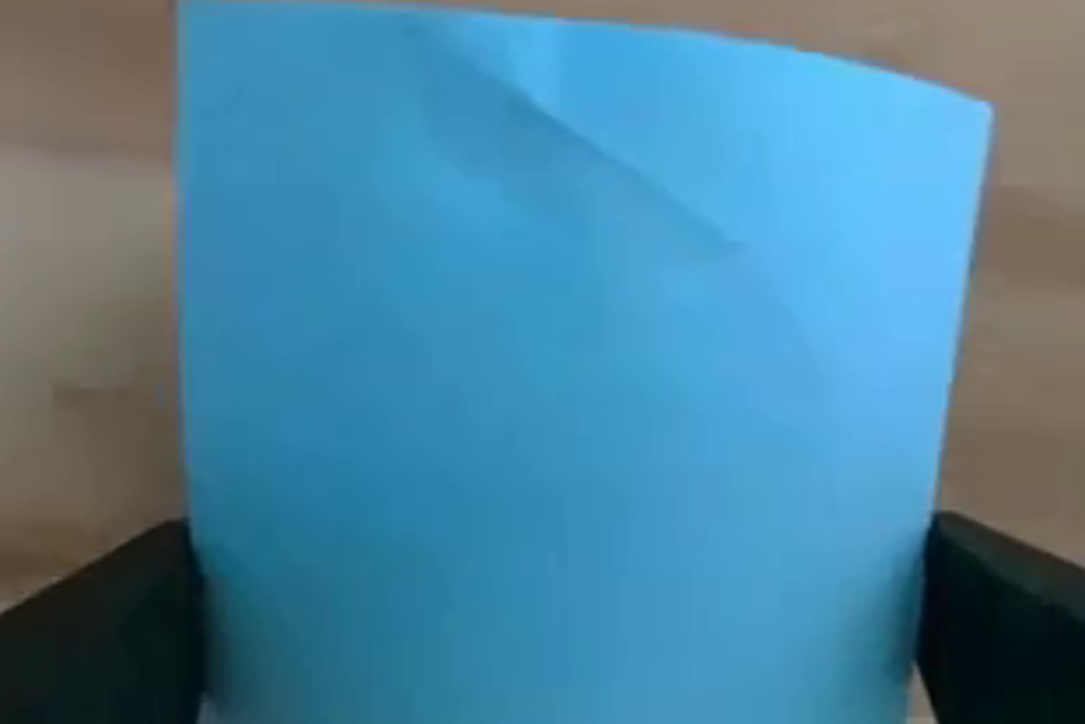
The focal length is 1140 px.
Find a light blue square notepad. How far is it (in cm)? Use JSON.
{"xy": [579, 243], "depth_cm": 7.8}
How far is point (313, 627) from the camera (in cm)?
9.1
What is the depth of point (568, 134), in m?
0.08
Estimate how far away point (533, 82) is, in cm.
7.6
